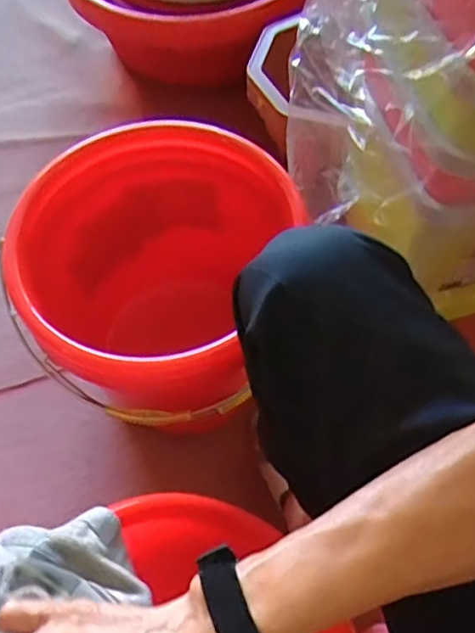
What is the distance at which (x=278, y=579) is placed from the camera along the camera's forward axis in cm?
32.3

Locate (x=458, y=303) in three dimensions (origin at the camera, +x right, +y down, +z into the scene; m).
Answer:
(0.294, -0.017, 0.809)

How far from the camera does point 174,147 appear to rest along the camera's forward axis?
66.9 cm

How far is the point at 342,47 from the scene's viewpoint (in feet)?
1.873

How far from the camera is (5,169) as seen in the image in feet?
3.494

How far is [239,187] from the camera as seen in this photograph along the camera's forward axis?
69.6 cm

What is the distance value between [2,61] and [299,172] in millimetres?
800

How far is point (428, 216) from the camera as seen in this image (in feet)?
2.057

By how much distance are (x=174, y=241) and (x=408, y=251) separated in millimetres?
297

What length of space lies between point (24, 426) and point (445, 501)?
64.9 centimetres

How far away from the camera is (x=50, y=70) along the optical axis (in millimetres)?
1137

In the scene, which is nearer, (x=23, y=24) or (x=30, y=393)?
(x=30, y=393)

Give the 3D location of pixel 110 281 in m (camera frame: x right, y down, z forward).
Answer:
(-0.179, -0.049, 0.848)

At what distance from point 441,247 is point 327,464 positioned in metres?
0.374

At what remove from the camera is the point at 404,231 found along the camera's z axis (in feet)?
2.146

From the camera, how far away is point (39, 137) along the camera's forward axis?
1.080 meters

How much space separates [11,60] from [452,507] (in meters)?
1.186

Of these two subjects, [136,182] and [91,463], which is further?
[91,463]

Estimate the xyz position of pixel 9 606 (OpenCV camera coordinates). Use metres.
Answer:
(-0.128, 0.163, 0.334)

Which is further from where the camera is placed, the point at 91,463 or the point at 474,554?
the point at 91,463

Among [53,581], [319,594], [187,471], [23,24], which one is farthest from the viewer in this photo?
[23,24]

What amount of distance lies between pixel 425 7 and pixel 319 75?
16.5cm

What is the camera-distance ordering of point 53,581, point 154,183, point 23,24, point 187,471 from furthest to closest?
point 23,24
point 187,471
point 154,183
point 53,581
